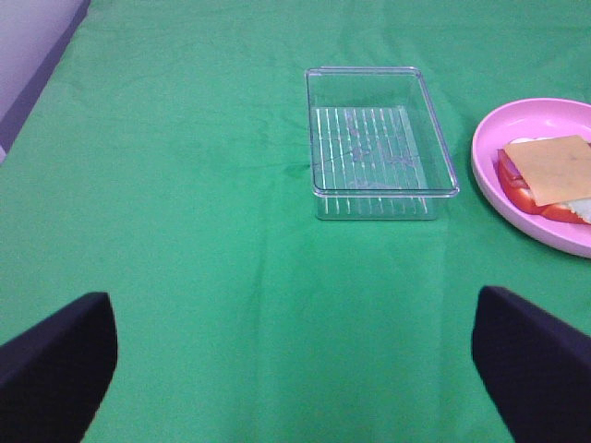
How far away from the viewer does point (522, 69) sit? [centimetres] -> I'd estimate 61.3 centimetres.
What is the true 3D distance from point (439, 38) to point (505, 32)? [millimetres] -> Somewhere around 102 millimetres.
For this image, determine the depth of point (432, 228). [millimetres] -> 443 millimetres.
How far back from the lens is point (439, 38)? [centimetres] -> 65.8 centimetres, roughly.
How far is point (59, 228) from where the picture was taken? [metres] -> Maybe 0.432 metres.
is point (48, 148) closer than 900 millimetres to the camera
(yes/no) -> yes
